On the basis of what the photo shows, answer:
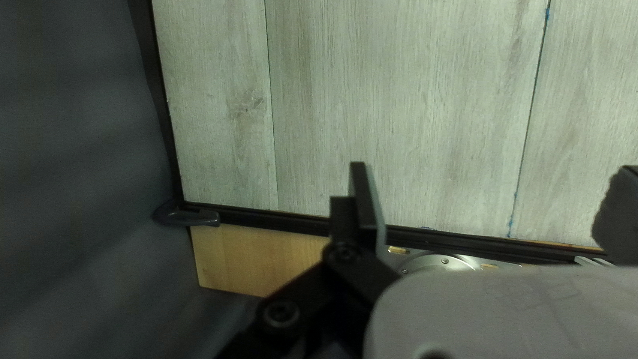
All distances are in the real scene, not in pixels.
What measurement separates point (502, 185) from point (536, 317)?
448 mm

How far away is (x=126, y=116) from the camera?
56.3 centimetres

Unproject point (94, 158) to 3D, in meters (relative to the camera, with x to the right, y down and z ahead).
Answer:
(-0.283, -0.027, 0.511)

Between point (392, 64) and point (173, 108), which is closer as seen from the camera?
point (392, 64)

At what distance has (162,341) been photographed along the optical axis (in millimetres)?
599

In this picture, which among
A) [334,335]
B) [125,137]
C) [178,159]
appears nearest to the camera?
[334,335]

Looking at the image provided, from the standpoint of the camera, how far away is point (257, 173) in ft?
1.875

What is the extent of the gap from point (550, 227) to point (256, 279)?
42.1 centimetres

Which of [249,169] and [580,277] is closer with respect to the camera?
[580,277]

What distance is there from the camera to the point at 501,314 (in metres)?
0.072

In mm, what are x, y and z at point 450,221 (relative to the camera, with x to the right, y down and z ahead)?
(167, 54, 516)

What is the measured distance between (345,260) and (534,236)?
1.530 feet

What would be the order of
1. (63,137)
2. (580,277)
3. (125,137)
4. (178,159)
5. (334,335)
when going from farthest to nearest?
(178,159) → (125,137) → (63,137) → (334,335) → (580,277)

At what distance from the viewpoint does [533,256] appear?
488mm

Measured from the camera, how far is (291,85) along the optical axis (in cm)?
51.1

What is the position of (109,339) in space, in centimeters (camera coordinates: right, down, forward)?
(-26.7, 20.4, 51.6)

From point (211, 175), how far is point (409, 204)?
0.287 metres

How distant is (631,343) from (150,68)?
0.628 metres

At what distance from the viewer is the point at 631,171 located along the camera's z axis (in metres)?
0.135

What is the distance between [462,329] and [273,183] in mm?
508

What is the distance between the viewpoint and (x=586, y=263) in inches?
18.12

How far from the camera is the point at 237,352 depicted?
9.1cm

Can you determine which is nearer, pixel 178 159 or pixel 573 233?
pixel 573 233
